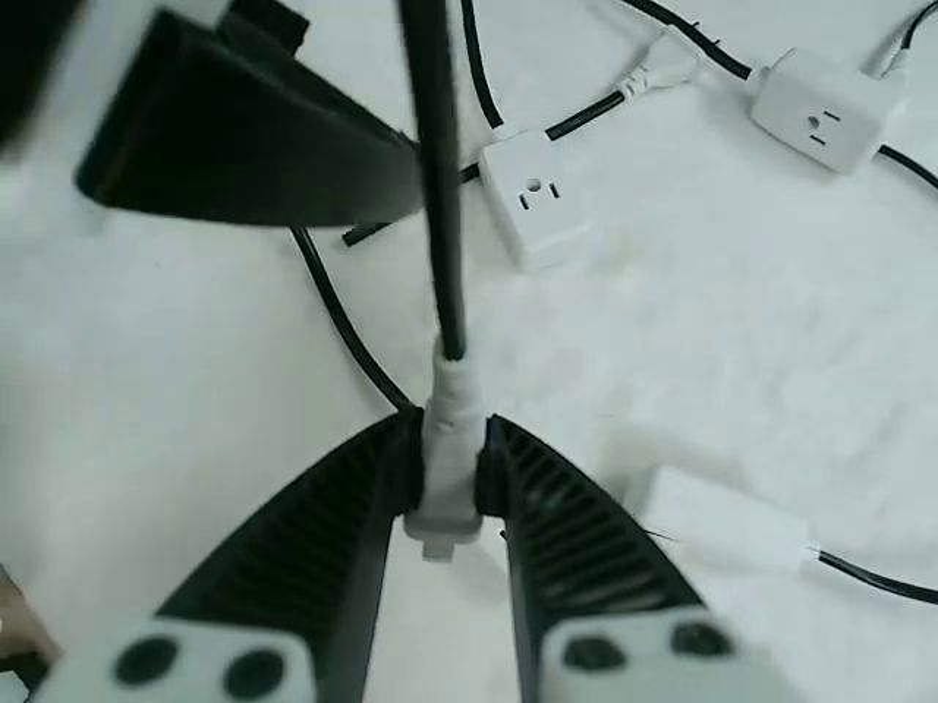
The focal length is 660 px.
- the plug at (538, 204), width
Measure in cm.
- 3.2 cm
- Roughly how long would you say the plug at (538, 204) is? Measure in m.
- 0.054 m
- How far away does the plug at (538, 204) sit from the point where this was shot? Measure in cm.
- 24.5 cm
